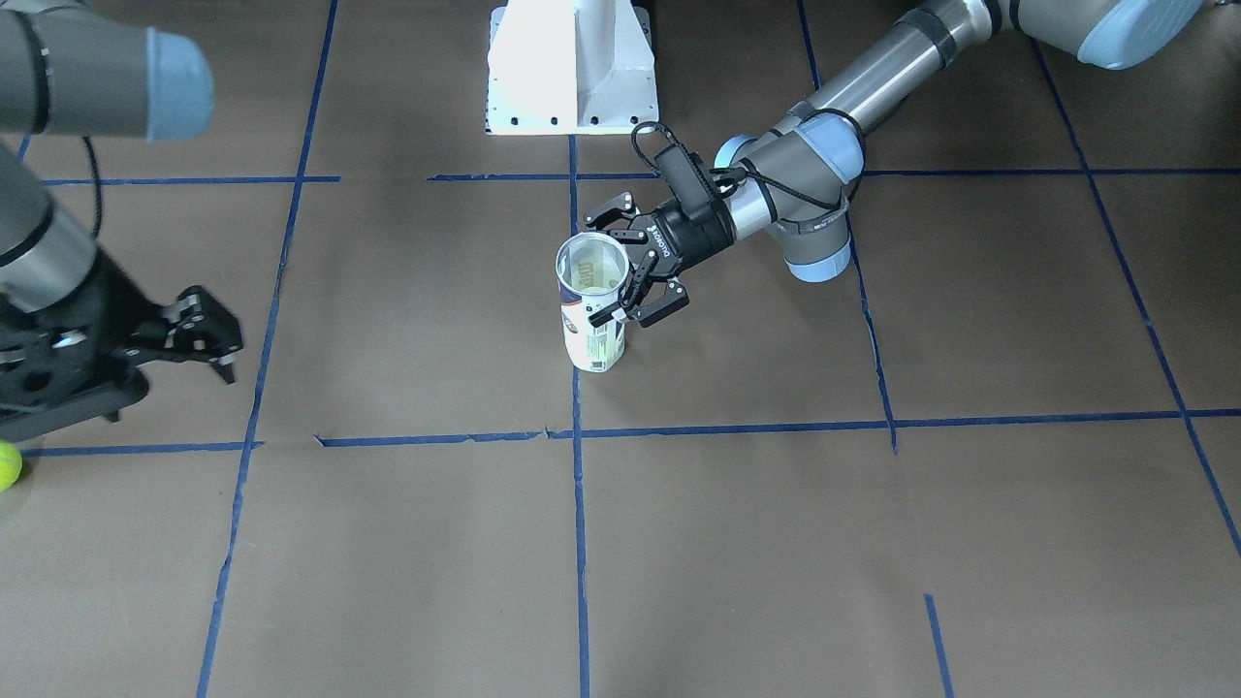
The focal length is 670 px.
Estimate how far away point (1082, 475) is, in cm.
84.4
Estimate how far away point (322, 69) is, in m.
1.064
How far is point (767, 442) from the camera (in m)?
0.841
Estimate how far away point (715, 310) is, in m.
0.918
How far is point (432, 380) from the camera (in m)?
0.853
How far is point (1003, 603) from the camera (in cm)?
77.7
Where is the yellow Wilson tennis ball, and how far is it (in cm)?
(588, 270), 75.9 cm
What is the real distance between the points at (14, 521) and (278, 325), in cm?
35.1
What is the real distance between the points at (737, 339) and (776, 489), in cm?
20.3
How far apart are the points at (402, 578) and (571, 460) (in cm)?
23.1
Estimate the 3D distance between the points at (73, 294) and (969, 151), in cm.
113.0
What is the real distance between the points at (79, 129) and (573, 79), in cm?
65.8
